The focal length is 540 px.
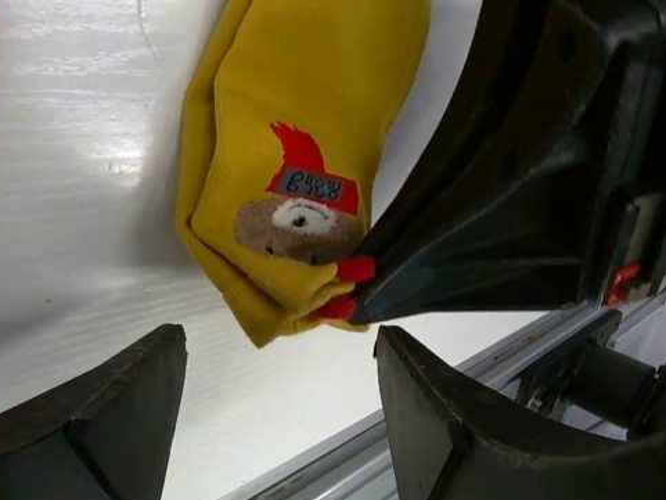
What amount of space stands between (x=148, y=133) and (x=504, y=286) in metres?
0.124

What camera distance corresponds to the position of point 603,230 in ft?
0.511

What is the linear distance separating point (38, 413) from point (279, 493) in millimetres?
208

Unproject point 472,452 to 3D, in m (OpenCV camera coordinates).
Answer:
(0.017, 0.025, 0.067)

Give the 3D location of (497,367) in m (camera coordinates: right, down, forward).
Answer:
(0.122, 0.088, 0.406)

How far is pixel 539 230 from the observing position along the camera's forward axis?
0.171 meters

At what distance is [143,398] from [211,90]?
91 millimetres

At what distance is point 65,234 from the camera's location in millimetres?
145

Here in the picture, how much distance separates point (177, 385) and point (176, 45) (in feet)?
0.306

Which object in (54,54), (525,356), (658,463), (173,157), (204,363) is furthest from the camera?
(525,356)

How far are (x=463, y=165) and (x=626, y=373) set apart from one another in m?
0.399

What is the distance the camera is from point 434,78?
23.7 centimetres

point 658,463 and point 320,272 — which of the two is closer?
point 658,463

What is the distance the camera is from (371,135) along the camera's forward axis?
0.632 feet

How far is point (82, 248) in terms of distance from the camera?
0.489ft

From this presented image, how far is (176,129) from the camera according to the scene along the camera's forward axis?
159 mm

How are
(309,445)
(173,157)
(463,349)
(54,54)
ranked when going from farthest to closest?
(463,349) → (309,445) → (173,157) → (54,54)

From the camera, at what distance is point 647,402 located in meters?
0.454

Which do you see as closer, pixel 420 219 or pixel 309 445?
pixel 420 219

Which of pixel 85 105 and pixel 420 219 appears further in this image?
pixel 420 219

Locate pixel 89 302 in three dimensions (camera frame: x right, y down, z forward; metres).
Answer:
(-0.072, 0.015, 0.155)

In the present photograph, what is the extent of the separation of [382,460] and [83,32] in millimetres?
275

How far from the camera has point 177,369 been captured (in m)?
0.136
